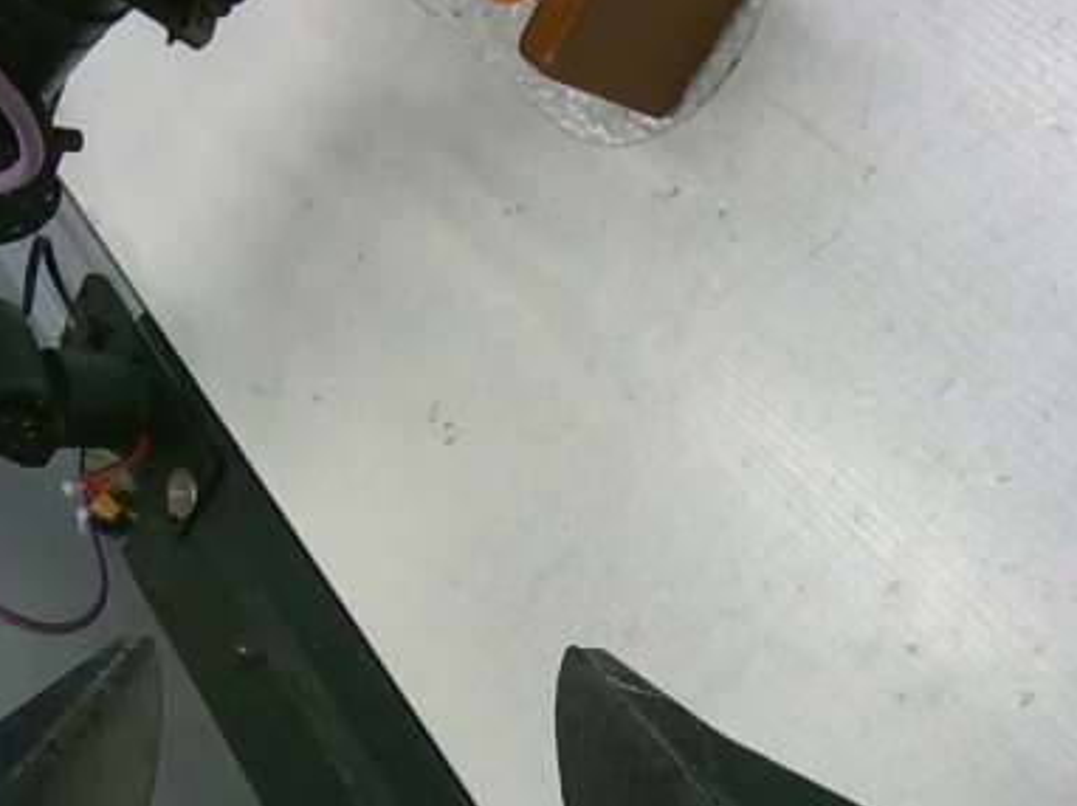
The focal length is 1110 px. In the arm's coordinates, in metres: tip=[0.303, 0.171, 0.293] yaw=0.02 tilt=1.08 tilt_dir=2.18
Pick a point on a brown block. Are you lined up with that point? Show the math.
Brown block: at (635, 12)
Spot straight below the gripper: (1018, 568)
Error right in the image ~ -0.112 m
Error up in the image ~ 0.193 m
Image right, in the arm's axes = (cos(yaw), sin(yaw)) = (cos(0.02), sin(0.02)) = (1.000, 0.020)
Image up, in the arm's axes = (-sin(yaw), cos(yaw)) = (-0.020, 1.000)
Move = error right * image right + error up * image up = -0.112 * (1.000, 0.020) + 0.193 * (-0.020, 1.000) = (-0.116, 0.191) m
Target = tip + move = (0.303, 0.171) + (-0.116, 0.191) = (0.187, 0.362) m
Length of the move = sqrt((-0.116)**2 + 0.191**2) = 0.223 m
Lined up (within 0.02 m)? 0.223 >= 0.02, so no
